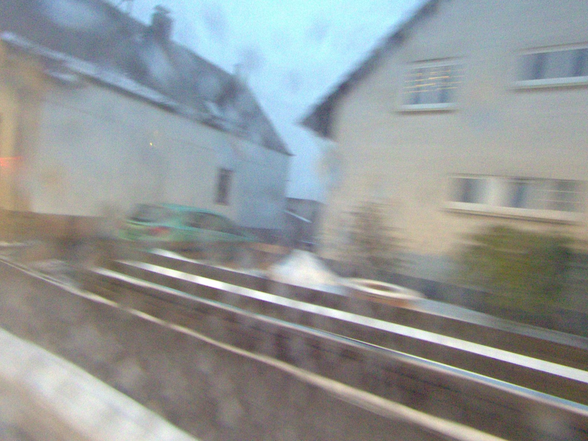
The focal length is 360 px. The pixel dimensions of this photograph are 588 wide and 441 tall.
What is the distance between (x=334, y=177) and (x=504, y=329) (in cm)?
564

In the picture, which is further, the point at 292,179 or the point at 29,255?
the point at 292,179

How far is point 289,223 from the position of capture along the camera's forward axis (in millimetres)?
20282

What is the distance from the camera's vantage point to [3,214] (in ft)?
31.5

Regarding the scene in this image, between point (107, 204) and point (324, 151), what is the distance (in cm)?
688

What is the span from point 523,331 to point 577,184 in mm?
3377

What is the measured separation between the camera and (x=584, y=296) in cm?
718

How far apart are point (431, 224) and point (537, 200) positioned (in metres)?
2.18

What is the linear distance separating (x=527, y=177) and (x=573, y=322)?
2967 millimetres

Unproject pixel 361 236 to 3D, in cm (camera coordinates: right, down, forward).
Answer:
(148, 34, 799)

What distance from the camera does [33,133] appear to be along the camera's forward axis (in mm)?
9445

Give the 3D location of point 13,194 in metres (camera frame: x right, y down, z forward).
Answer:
(-7.18, -0.64, 9.23)

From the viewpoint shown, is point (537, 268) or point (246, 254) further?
point (246, 254)

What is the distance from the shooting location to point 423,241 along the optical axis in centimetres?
886

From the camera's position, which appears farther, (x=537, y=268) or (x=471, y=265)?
(x=471, y=265)

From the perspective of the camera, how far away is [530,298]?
5913 mm

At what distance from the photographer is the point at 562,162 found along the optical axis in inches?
295

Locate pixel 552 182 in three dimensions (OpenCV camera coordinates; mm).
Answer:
(5404, -770, 7635)

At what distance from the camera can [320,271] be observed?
28.7ft

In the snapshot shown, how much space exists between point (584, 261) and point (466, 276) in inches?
71.6

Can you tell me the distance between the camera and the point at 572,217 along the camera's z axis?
7393mm

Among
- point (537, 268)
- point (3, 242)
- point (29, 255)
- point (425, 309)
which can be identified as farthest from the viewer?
point (3, 242)

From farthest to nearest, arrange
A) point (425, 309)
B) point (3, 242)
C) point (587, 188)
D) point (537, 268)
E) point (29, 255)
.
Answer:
point (3, 242) → point (29, 255) → point (587, 188) → point (425, 309) → point (537, 268)
